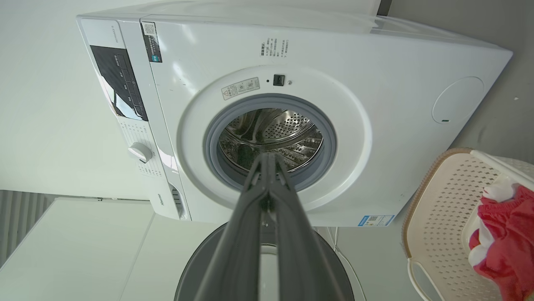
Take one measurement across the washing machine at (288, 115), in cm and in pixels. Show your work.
Real size ≈ 80.1 cm
Endpoints: (111, 109), (466, 122)
Size in pixels = √((466 - 111)² + (122 - 109)²) = 355 px
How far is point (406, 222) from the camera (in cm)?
49.1
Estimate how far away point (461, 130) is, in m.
0.499
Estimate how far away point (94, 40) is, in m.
0.357
